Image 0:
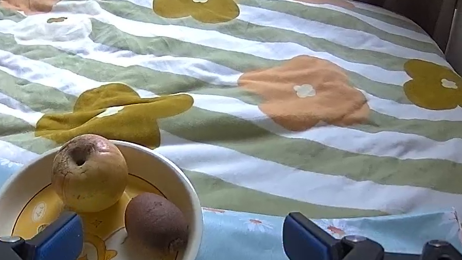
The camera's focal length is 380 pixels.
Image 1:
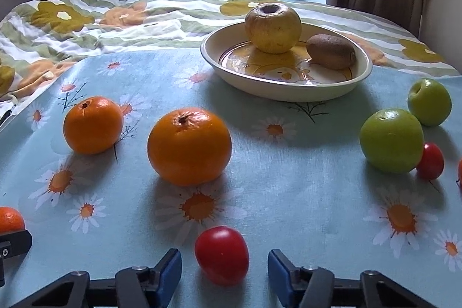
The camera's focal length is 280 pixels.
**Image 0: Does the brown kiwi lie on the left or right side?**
Left

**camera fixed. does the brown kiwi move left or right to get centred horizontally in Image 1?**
Left

